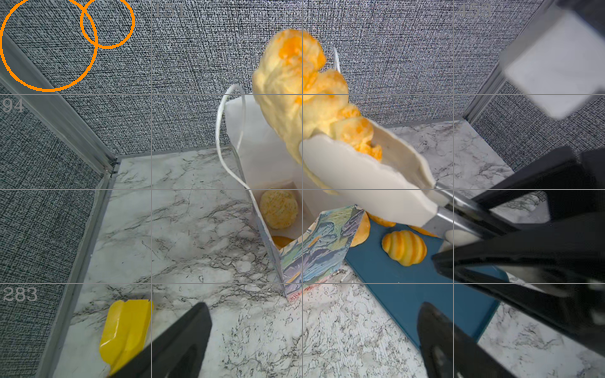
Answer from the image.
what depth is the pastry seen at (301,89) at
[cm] 12.9
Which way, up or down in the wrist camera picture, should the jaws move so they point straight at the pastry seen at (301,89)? up
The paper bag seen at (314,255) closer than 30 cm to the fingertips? yes
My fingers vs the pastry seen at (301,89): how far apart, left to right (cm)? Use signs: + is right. -0.4
